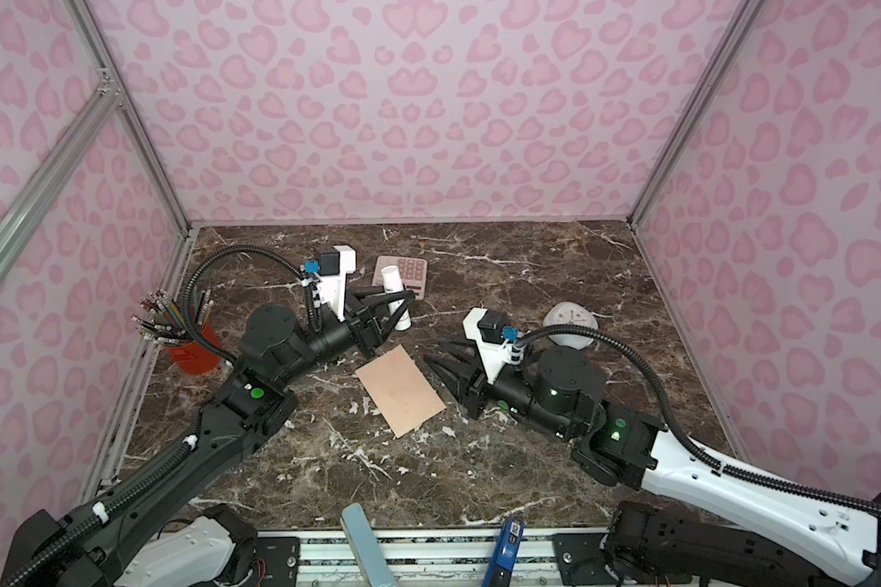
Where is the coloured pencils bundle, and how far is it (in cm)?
(160, 318), 86.0 cm
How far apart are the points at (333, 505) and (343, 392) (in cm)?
20.4
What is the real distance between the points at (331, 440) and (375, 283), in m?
0.355
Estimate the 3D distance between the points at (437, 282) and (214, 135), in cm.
60.7
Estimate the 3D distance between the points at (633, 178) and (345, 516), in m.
1.008
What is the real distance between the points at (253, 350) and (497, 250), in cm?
78.6
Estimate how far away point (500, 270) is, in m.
1.134
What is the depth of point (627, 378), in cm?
95.0
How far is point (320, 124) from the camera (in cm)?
105.7
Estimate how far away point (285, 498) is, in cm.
81.5
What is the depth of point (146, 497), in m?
0.449
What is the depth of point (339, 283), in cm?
59.7
